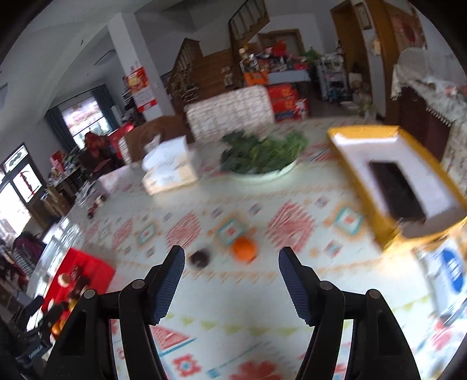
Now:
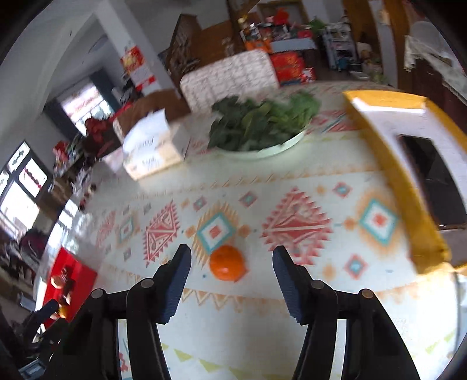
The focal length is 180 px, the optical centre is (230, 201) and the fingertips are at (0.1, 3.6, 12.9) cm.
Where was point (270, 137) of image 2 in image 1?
[271, 165]
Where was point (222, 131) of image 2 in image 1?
[234, 160]
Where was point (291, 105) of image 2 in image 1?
[286, 141]
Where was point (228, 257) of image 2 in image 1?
[242, 247]
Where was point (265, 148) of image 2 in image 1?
[267, 172]
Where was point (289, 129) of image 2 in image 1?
[285, 159]
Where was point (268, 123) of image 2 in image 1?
[269, 155]
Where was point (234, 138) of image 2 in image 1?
[243, 165]
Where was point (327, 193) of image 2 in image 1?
[312, 203]
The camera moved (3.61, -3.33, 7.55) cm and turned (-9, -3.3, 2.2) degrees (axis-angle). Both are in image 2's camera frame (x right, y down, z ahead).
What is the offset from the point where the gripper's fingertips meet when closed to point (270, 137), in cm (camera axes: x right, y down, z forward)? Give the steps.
Same point in image 1: (271, 165)
Lens distortion: small
Corrected for the turn = (271, 165) rotated by (9, 3.3, -2.2) degrees = (282, 132)
Parallax in x = 282 - 270 = 12 px
Pixels from centre = 282 - 230 = 52 px
Depth = (focal length * move right - pixels from centre * move ahead) / parallax = (180 * 3.61 - 52 * 7.55) / 12 = (649.8 - 392.6) / 12 = 257.2 / 12 = 21.4 cm
Right of the camera: about 5.1 cm
Down from the camera: about -8.1 cm
From the fingertips = (right, down, depth) - fingertips = (5.1, -8.1, 21.4) - (0.1, 3.6, 12.9) = (5.0, -11.7, 8.5) cm
Would closing now pinch that exact spot? no
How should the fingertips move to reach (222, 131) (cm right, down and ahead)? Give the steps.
Same point in image 1: (234, 160)
Lens distortion: small
Corrected for the turn = (234, 160) rotated by (9, 3.3, -2.2) degrees = (243, 128)
Parallax in x = 243 - 222 = 21 px
Pixels from centre = 243 - 230 = 13 px
Depth = (focal length * move right - pixels from centre * move ahead) / parallax = (180 * 3.61 - 13 * 7.55) / 21 = (649.8 - 98.15) / 21 = 551.65 / 21 = 26.3 cm
Right of the camera: about -1.3 cm
Down from the camera: about -10.8 cm
From the fingertips = (right, down, depth) - fingertips = (-1.3, -10.8, 26.3) - (0.1, 3.6, 12.9) = (-1.4, -14.4, 13.4) cm
Would closing now pinch that exact spot? no
